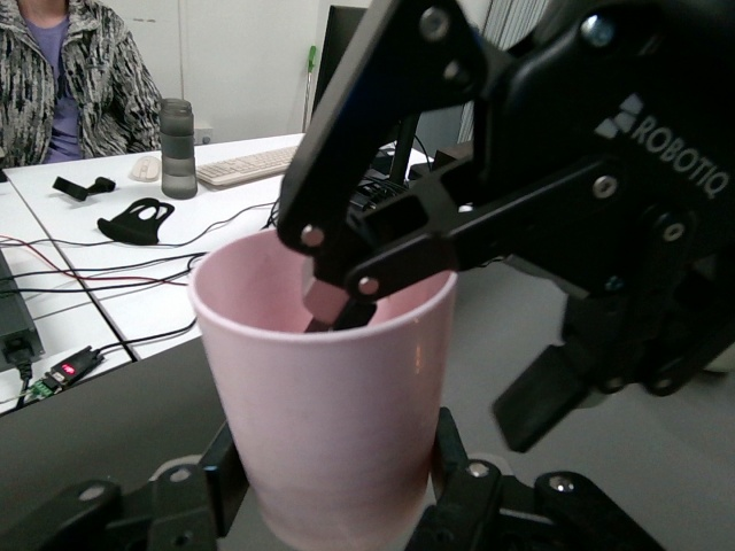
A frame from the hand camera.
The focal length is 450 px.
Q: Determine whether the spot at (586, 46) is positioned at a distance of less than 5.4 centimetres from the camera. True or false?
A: False
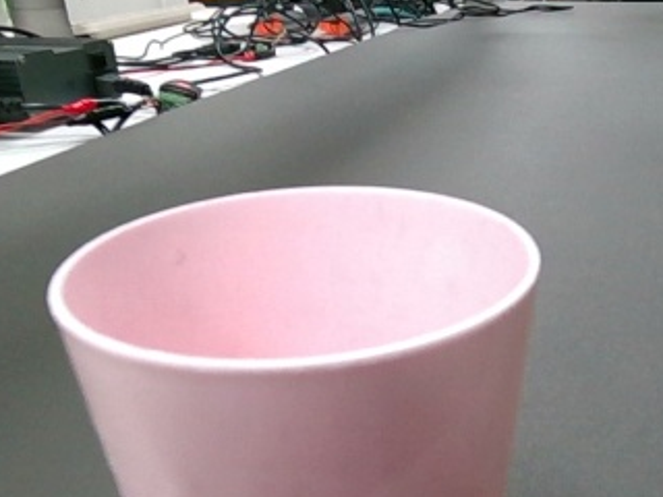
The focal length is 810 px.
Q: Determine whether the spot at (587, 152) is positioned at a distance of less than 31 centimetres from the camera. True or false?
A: False
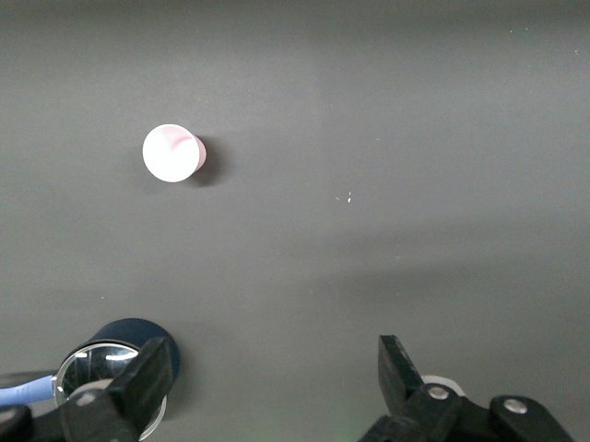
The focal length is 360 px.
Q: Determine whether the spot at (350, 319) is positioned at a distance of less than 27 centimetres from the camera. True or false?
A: False
